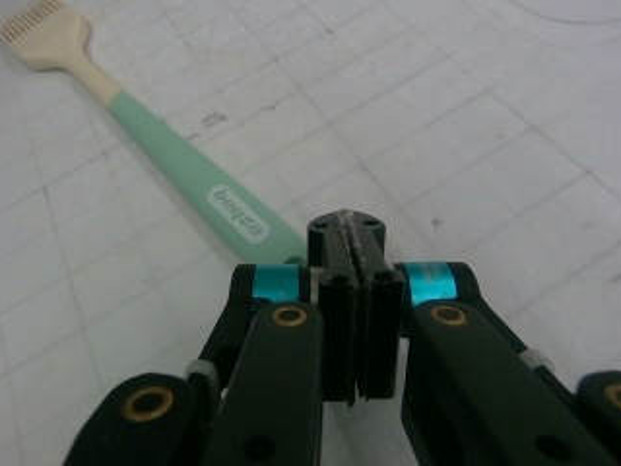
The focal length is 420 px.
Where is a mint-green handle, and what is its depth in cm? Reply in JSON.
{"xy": [257, 233], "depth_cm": 12.3}
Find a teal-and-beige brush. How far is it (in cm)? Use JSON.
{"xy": [45, 33], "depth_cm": 19.1}
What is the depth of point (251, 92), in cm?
15.1
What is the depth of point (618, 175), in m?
0.112
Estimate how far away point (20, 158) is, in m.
0.157
